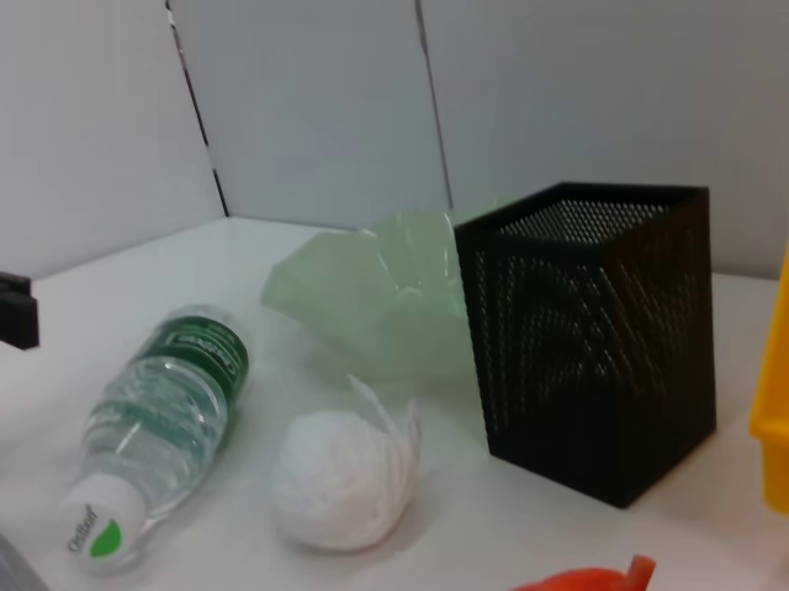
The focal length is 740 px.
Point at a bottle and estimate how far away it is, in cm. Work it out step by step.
Position in the image: (157, 424)
Edge pixels: (97, 406), (206, 470)
Span in pixels = √((206 - 97)² + (470 - 406)²) = 126 px
Physical span ≈ 5.8 cm
Depth = focal length · physical span / span in pixels = 740 · 5.8 / 126 = 34.1 cm
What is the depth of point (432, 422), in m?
0.379
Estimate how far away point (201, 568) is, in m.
0.306
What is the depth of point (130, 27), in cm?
84.7
